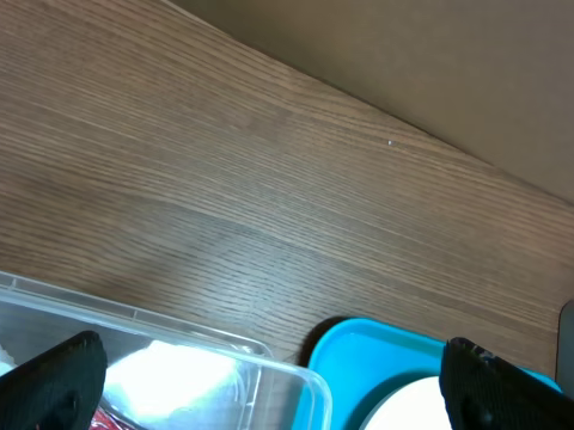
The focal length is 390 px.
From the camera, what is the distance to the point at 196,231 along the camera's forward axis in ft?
1.057

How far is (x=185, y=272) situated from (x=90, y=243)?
7.6cm

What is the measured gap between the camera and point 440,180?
422 millimetres

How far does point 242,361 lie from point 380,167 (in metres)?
0.229

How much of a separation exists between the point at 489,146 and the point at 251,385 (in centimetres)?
34.1

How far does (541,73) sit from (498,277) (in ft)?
0.713

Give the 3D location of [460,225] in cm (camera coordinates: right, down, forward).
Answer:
(18.6, 1.1, 42.2)

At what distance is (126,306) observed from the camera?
289 millimetres

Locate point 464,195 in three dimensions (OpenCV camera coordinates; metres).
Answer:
(0.194, -0.022, 0.430)

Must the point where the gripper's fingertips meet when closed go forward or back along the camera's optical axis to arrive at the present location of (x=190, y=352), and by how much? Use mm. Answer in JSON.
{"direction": "forward", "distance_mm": 205}

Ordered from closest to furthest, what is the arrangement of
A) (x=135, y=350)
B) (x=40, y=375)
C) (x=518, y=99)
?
(x=40, y=375)
(x=135, y=350)
(x=518, y=99)

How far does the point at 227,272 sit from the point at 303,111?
0.171 m

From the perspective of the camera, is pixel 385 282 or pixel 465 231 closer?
pixel 385 282

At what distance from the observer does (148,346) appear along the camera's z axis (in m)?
0.290

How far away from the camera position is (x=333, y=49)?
35.7 centimetres

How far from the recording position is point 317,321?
345mm

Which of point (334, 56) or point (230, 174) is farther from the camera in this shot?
point (334, 56)

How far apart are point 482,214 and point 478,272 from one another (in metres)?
0.066

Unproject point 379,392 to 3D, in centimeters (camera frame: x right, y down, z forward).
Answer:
(8.3, 16.0, 35.2)

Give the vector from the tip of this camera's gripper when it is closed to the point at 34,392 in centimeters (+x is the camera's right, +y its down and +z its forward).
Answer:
(-4.1, -0.2, -2.8)

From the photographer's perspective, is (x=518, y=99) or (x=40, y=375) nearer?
(x=40, y=375)

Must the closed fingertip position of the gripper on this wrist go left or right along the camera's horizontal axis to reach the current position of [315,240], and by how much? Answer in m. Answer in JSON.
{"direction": "right", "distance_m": 0.029}

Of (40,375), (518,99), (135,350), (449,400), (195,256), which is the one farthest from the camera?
(518,99)

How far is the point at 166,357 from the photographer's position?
293mm

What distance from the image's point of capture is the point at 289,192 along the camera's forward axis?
14.09 inches

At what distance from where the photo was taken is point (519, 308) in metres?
0.430

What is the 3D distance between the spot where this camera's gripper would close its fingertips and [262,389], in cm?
24.4
